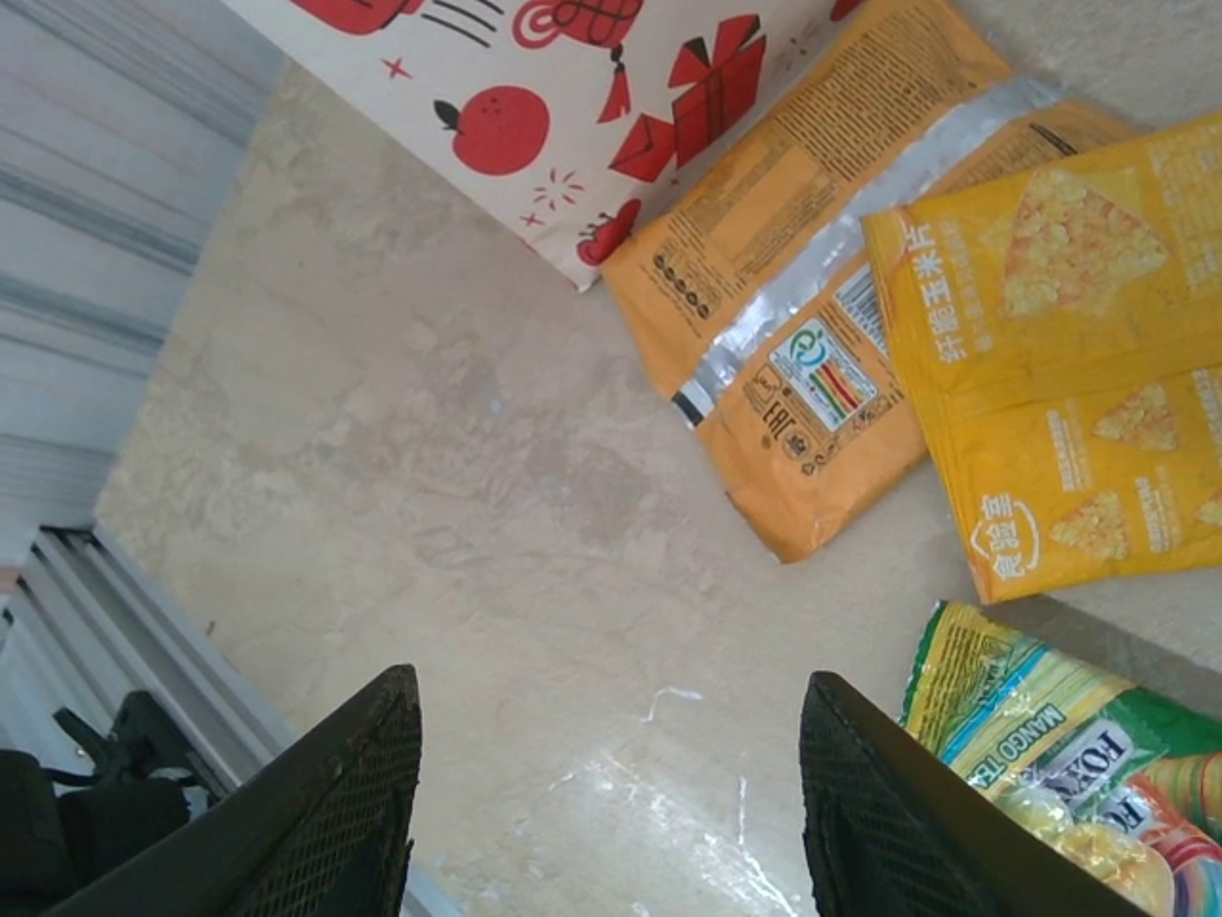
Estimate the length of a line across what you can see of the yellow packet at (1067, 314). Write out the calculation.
Actual size ≈ 12.4 cm
Opposite edges: (1042, 166), (1112, 576)
Size in pixels = √((1112 − 1042)² + (576 − 166)²) = 416 px
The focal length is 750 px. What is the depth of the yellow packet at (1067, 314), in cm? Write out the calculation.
Distance = focal length × actual size ÷ size in pixels = 750 × 12.4 ÷ 416 = 22.4 cm
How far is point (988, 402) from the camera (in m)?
0.239
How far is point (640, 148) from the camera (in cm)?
29.8
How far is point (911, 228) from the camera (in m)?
0.250
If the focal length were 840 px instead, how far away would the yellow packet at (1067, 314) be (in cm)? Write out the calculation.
Distance = focal length × actual size ÷ size in pixels = 840 × 12.4 ÷ 416 = 25.0 cm
